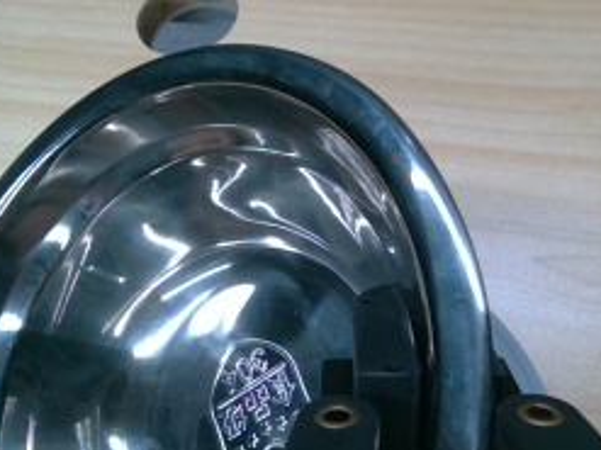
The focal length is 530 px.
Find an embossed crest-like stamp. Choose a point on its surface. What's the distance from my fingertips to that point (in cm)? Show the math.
Where the fingertips would meet: at (403, 322), depth ≈ 11.2 cm
Embossed crest-like stamp: at (261, 395), depth ≈ 15.7 cm
Ahead = object depth - fingertip depth = 15.7 - 11.2 = 4.5 cm
Right of the fingertips ≈ -3.8 cm
Down from the fingertips ≈ 2.4 cm
Distance = √(ahead² + right² + down²) = √(4.5² + (-3.8)² + 2.4²) = 6.4 cm
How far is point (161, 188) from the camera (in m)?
0.16
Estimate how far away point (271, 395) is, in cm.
15.5
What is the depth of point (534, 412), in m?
0.07
